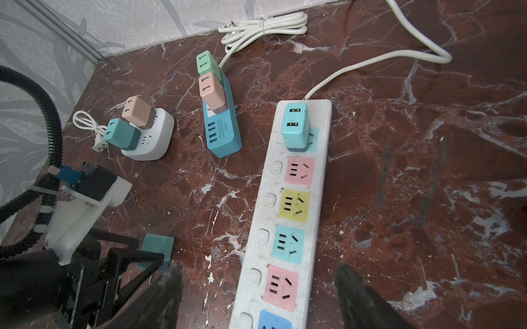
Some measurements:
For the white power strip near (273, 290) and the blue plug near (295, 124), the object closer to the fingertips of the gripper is the white power strip.
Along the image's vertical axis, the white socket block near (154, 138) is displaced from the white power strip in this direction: up.
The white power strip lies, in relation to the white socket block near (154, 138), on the right side of it in the image.
